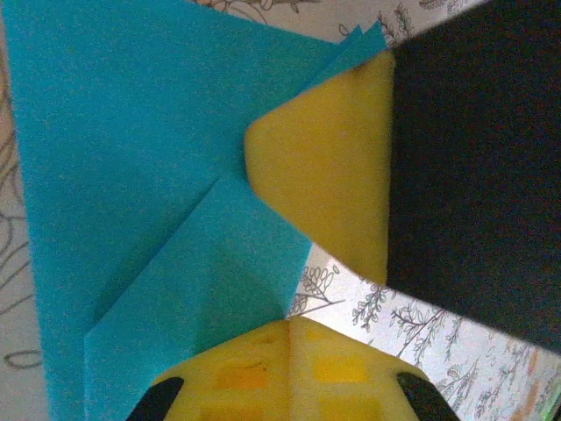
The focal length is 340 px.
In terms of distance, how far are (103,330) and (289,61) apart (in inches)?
2.81

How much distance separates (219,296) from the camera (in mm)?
80

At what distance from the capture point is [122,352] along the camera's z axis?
6.8 centimetres

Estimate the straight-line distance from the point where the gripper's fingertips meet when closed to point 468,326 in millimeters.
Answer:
127

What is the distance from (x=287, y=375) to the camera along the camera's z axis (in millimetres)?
64

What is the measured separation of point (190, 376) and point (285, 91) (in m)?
0.066

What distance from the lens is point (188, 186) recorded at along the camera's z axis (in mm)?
71

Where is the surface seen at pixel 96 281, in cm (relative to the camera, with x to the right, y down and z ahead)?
(-3.5, 1.3, 6.3)

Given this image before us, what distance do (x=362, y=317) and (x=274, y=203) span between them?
0.067 meters

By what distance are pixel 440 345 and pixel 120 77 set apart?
0.545 feet

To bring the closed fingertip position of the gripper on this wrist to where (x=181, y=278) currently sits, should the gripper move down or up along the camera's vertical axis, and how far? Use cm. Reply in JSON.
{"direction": "up", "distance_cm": 2.0}

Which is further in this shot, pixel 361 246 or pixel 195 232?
pixel 195 232

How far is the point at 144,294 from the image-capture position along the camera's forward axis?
0.069m

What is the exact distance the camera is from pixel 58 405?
6.2cm

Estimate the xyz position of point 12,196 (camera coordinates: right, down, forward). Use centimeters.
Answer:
(-4.4, -0.2, 5.4)

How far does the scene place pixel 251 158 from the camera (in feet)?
0.244

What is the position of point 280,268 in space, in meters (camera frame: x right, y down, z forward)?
(-0.001, 0.015, 0.090)

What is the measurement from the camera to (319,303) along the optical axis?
103 mm

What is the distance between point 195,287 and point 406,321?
0.095m

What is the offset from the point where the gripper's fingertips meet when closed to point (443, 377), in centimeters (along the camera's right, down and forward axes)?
(7.7, 4.7, 7.3)

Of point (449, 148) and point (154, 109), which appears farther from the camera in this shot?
point (154, 109)

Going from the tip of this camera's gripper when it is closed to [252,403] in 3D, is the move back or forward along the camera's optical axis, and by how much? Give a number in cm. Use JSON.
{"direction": "back", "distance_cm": 3.6}

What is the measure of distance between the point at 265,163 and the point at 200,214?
0.018 m

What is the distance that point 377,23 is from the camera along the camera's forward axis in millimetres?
100

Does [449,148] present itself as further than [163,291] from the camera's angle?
No
